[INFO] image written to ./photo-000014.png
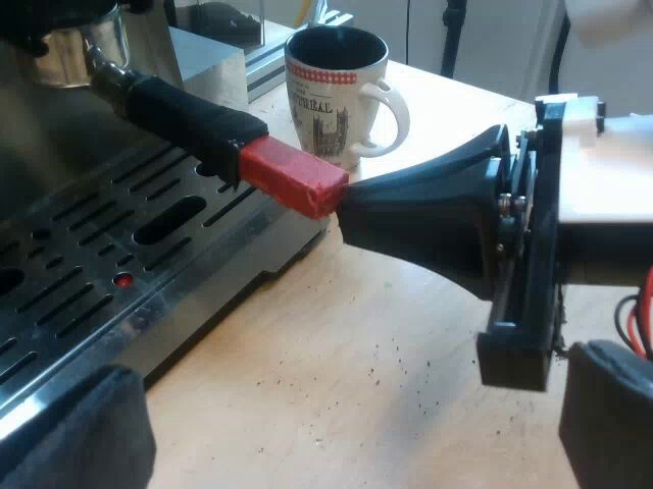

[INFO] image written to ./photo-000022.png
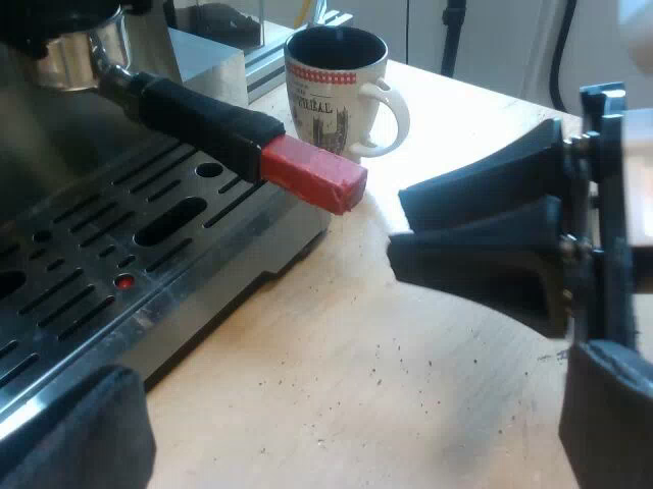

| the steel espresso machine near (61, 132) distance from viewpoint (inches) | 15.8 |
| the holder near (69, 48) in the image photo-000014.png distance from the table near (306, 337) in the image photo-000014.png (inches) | 8.2 |
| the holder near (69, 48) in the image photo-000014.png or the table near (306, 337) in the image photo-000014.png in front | holder |
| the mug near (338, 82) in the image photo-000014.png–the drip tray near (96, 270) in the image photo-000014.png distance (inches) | 8.9 |
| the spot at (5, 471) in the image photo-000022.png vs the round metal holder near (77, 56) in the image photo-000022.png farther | round metal holder near (77, 56) in the image photo-000022.png |
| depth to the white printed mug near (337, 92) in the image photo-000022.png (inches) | 18.7 |
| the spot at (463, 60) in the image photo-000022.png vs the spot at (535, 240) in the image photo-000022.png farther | spot at (463, 60) in the image photo-000022.png |
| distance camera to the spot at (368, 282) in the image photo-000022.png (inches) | 17.0 |
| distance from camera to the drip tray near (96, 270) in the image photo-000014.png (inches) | 14.1 |
